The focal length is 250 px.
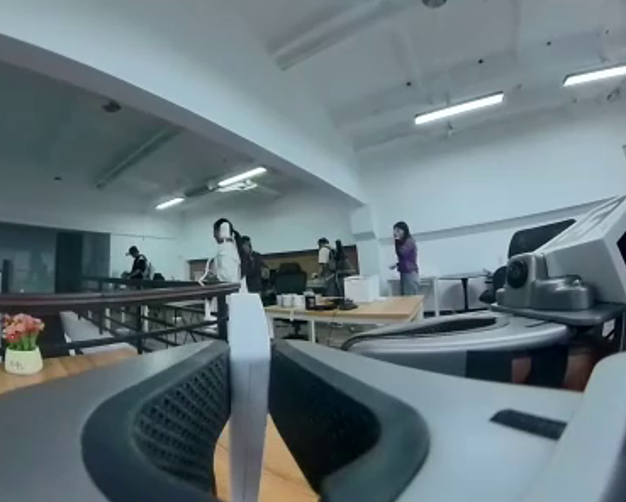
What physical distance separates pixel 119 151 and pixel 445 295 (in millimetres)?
6906

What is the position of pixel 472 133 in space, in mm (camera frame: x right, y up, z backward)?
(3179, 2141, -4475)

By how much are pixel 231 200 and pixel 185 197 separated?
3.989 ft

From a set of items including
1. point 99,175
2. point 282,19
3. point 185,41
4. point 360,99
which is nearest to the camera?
point 185,41

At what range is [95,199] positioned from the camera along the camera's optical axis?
4894 mm

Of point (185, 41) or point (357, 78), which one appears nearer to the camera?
point (185, 41)

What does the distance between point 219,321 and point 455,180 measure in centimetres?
485.0

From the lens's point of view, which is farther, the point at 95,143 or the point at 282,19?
the point at 95,143

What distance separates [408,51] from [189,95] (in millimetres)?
2856

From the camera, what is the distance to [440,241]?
4.896 m

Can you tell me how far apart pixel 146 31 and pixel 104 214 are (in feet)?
19.257

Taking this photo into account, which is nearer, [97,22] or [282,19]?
[97,22]

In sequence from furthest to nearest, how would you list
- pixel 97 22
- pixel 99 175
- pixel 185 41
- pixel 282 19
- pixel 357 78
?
pixel 99 175 > pixel 357 78 > pixel 282 19 > pixel 185 41 > pixel 97 22

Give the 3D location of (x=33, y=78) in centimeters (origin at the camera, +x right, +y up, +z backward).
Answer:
(-353.4, 221.8, -159.4)

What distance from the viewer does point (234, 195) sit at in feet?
20.861

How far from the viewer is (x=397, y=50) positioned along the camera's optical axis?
2.798m

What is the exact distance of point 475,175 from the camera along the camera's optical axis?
4.537 m

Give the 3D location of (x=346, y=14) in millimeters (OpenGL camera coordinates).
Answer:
(511, 2491, -2134)

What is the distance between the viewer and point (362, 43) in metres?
2.638

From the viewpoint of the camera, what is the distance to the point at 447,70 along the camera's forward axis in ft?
10.570

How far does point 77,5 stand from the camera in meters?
0.646

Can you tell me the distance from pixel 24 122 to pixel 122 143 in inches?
73.98

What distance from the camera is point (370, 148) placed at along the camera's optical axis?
4861 millimetres
